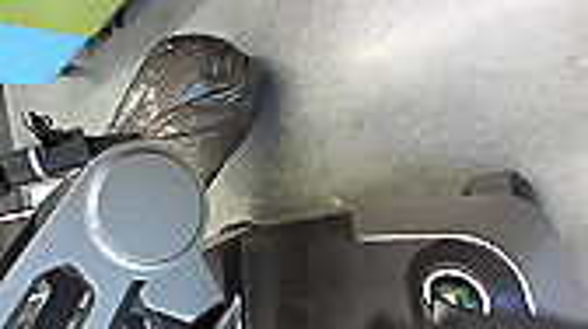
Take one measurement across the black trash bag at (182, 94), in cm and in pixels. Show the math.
True size ~ 22.6 cm
Edge pixels: (141, 72), (246, 128)
Size in the image = sqrt((246 - 141)**2 + (128 - 72)**2) = 119 px
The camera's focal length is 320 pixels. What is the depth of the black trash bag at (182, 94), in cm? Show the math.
Depth = focal length * true size / size in the image = 320 * 22.6 / 119 = 60.8 cm
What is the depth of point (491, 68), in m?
0.486
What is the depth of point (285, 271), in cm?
49.0
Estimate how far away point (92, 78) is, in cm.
145.0
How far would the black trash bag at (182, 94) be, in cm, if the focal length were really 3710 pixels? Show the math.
Depth = focal length * true size / size in the image = 3710 * 22.6 / 119 = 704.6 cm
